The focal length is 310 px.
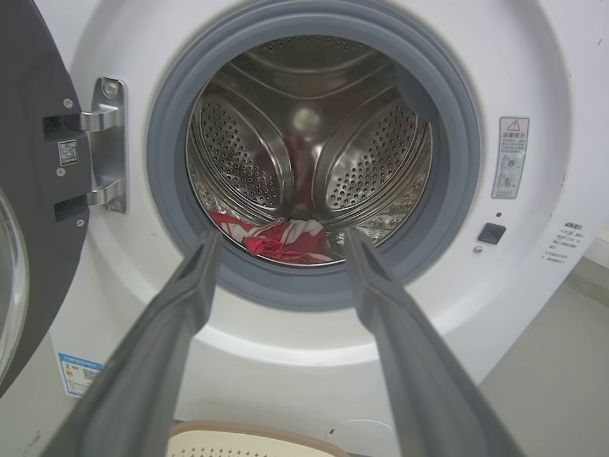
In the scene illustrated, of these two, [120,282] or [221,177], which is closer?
[120,282]

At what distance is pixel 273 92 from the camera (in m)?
0.638

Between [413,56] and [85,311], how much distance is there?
48.0 centimetres

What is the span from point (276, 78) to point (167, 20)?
391 millimetres

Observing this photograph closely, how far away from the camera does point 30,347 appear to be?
273mm

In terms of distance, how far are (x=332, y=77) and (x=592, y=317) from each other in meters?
1.412

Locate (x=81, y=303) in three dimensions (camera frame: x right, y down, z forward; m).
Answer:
(-0.290, 0.098, 0.388)

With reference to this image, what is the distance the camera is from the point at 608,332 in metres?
1.186

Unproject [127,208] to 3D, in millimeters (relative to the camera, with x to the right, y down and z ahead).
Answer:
(-201, -23, 342)

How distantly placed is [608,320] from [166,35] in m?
1.739

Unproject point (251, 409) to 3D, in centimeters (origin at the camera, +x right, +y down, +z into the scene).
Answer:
(-8.5, 28.6, 49.3)

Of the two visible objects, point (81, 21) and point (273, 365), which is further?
point (273, 365)

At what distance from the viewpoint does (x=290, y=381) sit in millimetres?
455

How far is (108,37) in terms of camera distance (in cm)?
25.8

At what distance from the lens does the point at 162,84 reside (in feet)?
0.932

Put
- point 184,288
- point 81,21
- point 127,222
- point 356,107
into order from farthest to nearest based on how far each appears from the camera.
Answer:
point 356,107
point 127,222
point 81,21
point 184,288

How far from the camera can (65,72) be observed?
222 mm

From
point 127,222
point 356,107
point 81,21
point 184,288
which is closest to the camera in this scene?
point 184,288

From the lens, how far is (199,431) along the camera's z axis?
0.416 metres

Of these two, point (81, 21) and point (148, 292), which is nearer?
point (81, 21)

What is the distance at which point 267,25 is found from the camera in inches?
10.02

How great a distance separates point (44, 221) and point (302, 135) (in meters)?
0.530

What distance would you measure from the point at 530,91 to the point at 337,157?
1.509 ft
